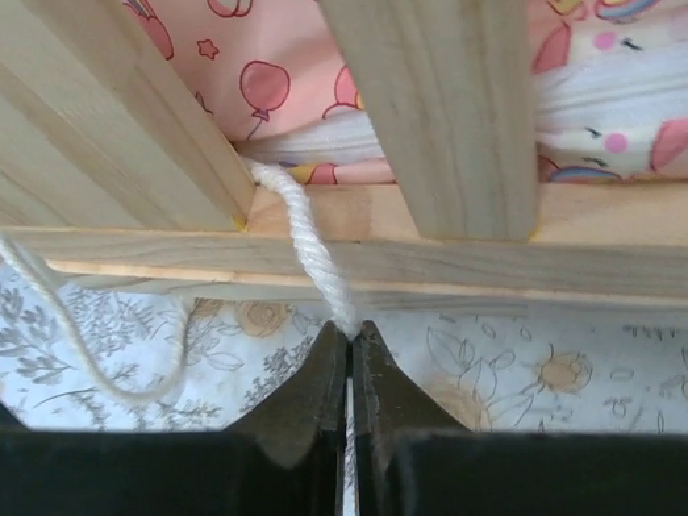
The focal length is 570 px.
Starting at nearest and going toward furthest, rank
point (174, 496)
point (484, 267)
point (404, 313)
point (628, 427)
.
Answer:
point (174, 496) → point (484, 267) → point (628, 427) → point (404, 313)

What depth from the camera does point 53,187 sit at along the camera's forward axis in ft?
0.494

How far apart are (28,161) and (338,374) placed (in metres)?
0.096

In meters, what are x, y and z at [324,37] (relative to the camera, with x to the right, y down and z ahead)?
(-0.005, -0.051, 0.132)

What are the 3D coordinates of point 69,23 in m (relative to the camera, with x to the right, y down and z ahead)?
(-0.047, -0.041, 0.099)

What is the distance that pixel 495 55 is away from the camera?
8.1 cm

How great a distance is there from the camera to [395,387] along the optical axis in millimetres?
97

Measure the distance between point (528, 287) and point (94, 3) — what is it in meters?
0.113

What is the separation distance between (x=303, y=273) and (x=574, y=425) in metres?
0.128

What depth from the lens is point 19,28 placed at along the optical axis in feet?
0.323

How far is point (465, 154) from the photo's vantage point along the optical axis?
0.332 feet

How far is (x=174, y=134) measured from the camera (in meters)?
0.125

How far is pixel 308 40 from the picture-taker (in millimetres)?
135

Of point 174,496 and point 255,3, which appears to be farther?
point 255,3

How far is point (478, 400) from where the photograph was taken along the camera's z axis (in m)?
0.232

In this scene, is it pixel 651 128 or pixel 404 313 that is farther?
pixel 404 313

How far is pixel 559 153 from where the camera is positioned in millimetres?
118

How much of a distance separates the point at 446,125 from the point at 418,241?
4.2 cm

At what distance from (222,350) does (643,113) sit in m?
0.226

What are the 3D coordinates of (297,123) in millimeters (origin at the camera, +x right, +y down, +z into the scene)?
(-12, -34, 146)

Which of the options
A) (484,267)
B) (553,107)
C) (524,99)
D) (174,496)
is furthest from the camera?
(484,267)

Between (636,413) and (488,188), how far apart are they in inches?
5.88

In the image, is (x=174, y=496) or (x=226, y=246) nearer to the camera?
(x=174, y=496)
